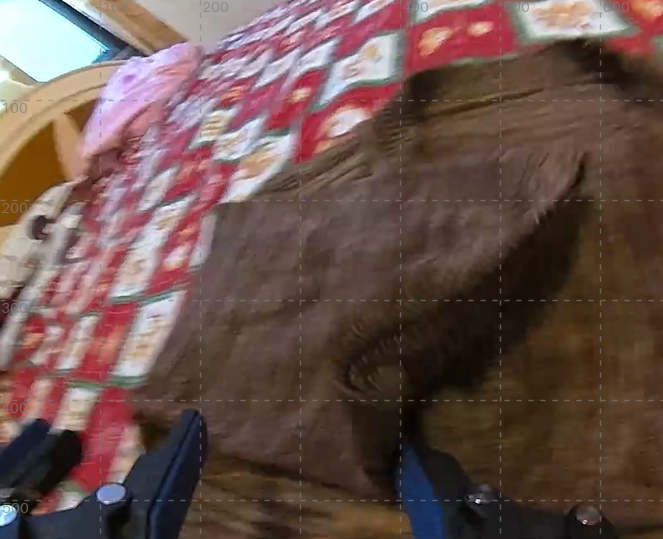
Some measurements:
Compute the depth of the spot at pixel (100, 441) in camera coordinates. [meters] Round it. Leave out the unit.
0.25
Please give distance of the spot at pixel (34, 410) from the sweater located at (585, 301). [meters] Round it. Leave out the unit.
0.59
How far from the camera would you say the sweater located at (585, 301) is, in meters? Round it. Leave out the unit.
0.11
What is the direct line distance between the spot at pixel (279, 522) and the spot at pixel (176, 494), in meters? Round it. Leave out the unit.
0.07
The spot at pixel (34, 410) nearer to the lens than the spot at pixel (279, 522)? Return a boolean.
False
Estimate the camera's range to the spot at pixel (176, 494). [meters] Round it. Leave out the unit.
0.07
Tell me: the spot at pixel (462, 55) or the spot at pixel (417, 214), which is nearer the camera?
spot at pixel (417, 214)
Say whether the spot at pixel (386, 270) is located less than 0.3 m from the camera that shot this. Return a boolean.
True
